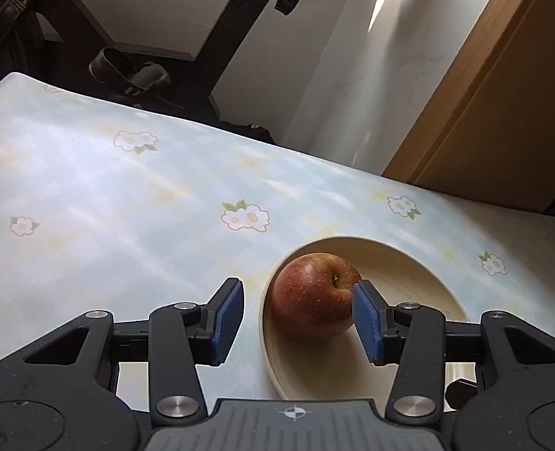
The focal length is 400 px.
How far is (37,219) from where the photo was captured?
0.278 m

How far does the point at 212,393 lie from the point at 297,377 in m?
0.059

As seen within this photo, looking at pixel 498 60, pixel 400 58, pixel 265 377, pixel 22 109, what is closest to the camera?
pixel 265 377

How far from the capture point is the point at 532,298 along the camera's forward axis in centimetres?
42.1

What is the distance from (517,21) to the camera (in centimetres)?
35.4

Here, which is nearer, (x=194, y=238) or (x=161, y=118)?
(x=194, y=238)

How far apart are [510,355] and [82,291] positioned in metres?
0.261

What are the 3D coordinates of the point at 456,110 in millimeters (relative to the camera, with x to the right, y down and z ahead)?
(221, -140, 449)

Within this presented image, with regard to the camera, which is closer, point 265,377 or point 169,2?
point 265,377

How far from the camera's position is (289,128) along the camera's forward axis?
115.4 cm

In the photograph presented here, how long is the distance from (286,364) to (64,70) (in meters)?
0.707

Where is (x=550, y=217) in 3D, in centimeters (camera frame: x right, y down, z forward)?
(48.5, -0.4, 59.8)

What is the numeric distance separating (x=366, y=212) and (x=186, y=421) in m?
0.383

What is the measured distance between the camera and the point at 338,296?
259 millimetres

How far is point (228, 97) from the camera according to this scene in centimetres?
105.9

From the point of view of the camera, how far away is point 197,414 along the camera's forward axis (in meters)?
0.064

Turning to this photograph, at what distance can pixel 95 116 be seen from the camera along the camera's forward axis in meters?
0.380

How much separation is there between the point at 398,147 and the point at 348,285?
37.1 centimetres

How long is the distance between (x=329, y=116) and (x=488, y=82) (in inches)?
19.38

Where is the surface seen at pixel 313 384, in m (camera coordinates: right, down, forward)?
(0.024, 0.112, 0.267)

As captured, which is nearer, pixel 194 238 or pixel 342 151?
pixel 194 238

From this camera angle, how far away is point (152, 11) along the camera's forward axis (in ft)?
2.804

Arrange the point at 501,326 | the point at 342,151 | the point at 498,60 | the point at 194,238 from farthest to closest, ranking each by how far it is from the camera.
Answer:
1. the point at 342,151
2. the point at 498,60
3. the point at 194,238
4. the point at 501,326
